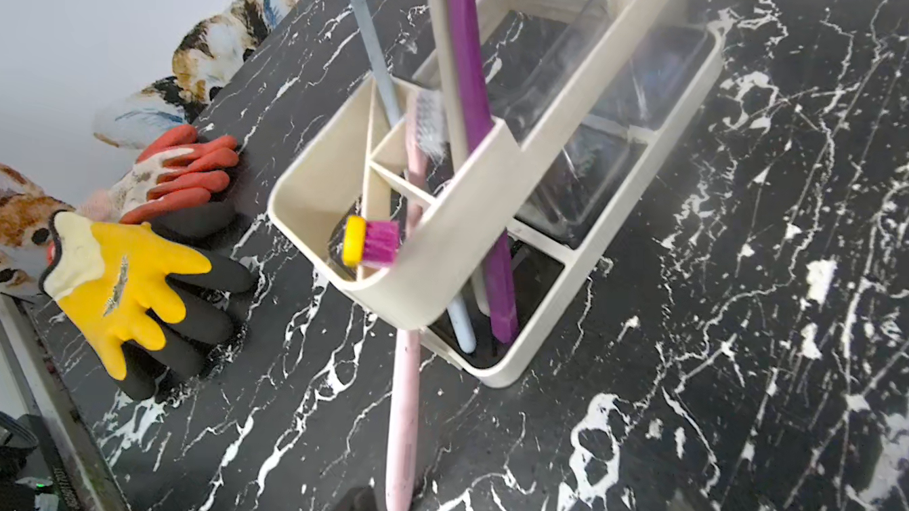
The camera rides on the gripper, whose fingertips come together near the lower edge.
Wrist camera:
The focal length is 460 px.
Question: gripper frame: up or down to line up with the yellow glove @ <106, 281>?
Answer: For pointing at the yellow glove @ <106, 281>, the required vertical shift in the end effector's frame is down.

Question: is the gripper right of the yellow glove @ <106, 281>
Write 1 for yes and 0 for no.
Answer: 1

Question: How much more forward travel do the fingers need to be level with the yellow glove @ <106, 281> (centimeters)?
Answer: The gripper's remaining advance to be level with the yellow glove @ <106, 281> is 24.8 cm.

